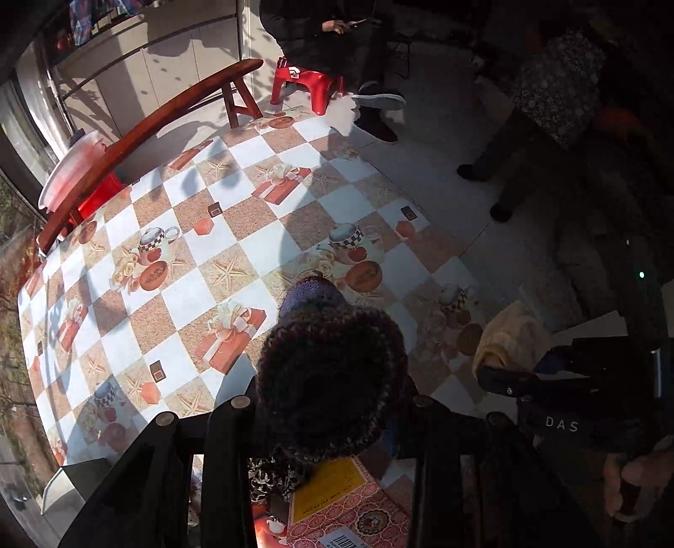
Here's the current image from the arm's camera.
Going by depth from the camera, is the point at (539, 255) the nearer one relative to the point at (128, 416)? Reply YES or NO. NO
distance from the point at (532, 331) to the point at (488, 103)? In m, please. The straight-line distance between the point at (532, 331) and the point at (488, 103) is 2.582 m.
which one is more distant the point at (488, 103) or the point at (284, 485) Of the point at (488, 103) and the point at (284, 485), the one with the larger depth is the point at (488, 103).
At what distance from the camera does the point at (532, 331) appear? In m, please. The range from the camera to the point at (532, 331) is 0.153 m.
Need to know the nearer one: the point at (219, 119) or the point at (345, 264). Between the point at (219, 119) and the point at (345, 264), the lens is nearest to the point at (345, 264).
